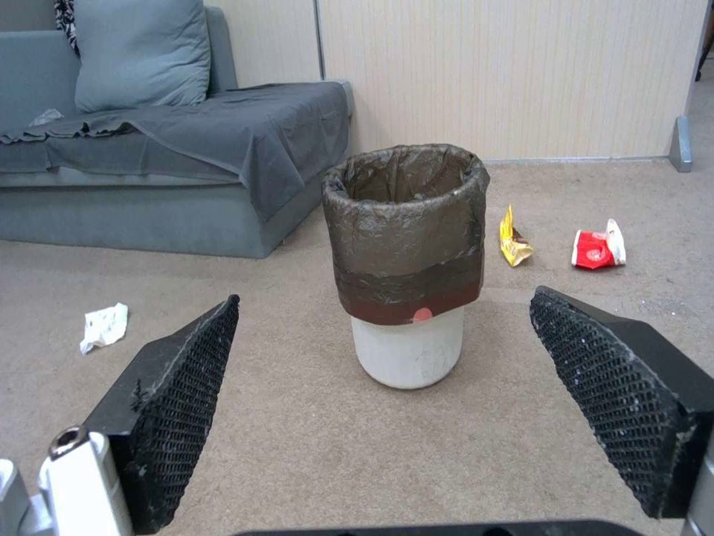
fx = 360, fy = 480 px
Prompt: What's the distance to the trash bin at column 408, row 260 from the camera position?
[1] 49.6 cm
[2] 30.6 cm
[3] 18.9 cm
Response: 1

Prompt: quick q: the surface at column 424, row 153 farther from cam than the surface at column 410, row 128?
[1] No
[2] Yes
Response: 1

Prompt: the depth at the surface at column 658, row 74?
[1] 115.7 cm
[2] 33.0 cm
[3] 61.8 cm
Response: 1

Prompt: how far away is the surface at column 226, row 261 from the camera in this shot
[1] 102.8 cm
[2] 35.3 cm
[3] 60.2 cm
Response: 1

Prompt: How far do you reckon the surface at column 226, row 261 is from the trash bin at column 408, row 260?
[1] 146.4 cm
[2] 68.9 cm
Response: 2

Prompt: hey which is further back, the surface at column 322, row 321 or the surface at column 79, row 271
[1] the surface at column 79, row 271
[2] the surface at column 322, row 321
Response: 1

